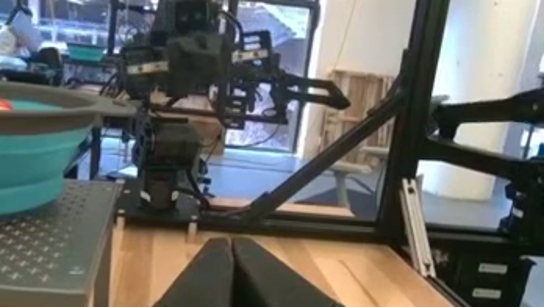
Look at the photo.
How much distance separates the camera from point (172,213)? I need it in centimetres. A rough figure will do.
Looks like 74 centimetres.
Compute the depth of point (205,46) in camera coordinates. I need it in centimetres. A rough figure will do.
That's 57 centimetres.
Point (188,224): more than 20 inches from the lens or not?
Yes.
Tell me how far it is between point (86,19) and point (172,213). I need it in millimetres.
Somewhere around 4024 millimetres.
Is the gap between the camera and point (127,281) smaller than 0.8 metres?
Yes.
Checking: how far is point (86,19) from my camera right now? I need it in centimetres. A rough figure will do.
I'd estimate 427 centimetres.
